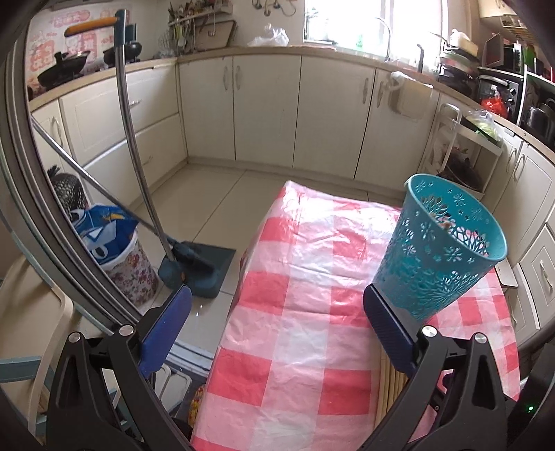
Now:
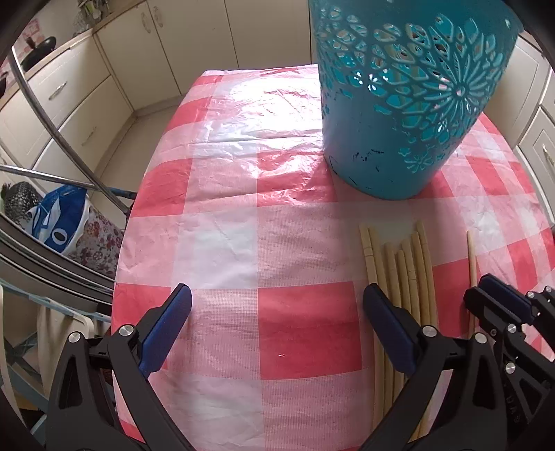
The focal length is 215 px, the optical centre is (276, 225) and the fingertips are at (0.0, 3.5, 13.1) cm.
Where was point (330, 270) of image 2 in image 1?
[361, 364]
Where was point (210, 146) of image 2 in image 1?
[301, 271]
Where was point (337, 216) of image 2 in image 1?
[369, 336]
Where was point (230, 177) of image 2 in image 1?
[314, 299]
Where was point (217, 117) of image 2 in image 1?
[304, 244]
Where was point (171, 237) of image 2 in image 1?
[273, 329]
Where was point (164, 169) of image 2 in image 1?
[268, 277]
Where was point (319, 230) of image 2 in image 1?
[359, 342]
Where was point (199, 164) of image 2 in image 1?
[294, 283]
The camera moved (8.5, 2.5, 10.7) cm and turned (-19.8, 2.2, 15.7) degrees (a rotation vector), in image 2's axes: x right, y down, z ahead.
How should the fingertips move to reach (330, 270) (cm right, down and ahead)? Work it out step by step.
Same point in image 1: (361, 364)
Lens distortion: too large to triangulate
Depth by eye ≈ 12.5 cm
Right of the camera ≈ 3.3 cm
Down from the camera ≈ 2.7 cm
Offset = (right, down, depth) − fingertips = (3.3, 2.7, 12.5) − (0.0, 3.5, 13.1) = (3.3, -0.8, -0.6) cm
Is that point where the fingertips would close? maybe
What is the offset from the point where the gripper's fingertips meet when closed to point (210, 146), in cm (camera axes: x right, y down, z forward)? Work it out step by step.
Same point in image 1: (301, 271)
Lens distortion: too large to triangulate
Depth by eye ≈ 18.1 cm
Right of the camera ≈ -6.0 cm
Down from the camera ≈ -7.2 cm
Offset = (right, down, depth) − fingertips = (-6.0, -7.2, 18.1) − (0.0, 3.5, 13.1) = (-6.0, -10.7, 5.0) cm
Is that point where the fingertips would close? no
